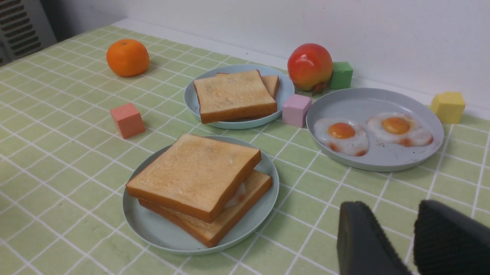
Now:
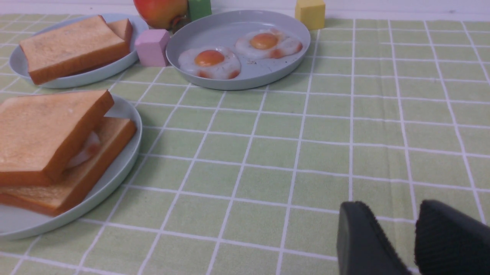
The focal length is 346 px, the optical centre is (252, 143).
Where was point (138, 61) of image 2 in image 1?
[280, 117]
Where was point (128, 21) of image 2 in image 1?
[278, 78]
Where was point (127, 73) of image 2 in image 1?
[269, 126]
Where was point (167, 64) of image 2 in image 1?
[304, 126]
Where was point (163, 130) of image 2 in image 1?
[291, 191]
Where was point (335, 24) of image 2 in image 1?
[471, 122]
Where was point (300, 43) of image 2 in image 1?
[431, 137]
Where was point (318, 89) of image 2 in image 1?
[441, 191]
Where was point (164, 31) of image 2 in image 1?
[308, 99]
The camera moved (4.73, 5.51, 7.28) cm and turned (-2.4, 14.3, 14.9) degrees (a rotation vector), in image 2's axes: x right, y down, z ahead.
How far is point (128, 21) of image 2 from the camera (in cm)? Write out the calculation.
Match in image 1: (278, 78)
Lens distortion: small
With the camera's turn undone = (278, 78) rotated by (2.4, -14.3, -14.9) degrees = (172, 68)
Parallax in y = 68 - 21 = 47 px
Pixels from centre = 68 - 143 = -75 px
Depth = (focal length * move down - pixels from centre * move ahead) / parallax = (346 * 5.51 - (-75) * 7.28) / 47 = (1906.46 - (-546)) / 47 = 2452.46 / 47 = 52.2 cm
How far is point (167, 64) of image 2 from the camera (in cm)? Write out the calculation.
Match in image 1: (304, 126)
Lens distortion: small
With the camera's turn undone = (304, 126) rotated by (2.4, -14.3, -14.9) degrees = (210, 110)
Parallax in y = 110 - 64 = 46 px
Pixels from centre = 110 - 143 = -33 px
Depth = (focal length * move down - pixels from centre * move ahead) / parallax = (346 * 5.51 - (-33) * 7.28) / 46 = (1906.46 - (-240.24)) / 46 = 2146.7 / 46 = 46.7 cm
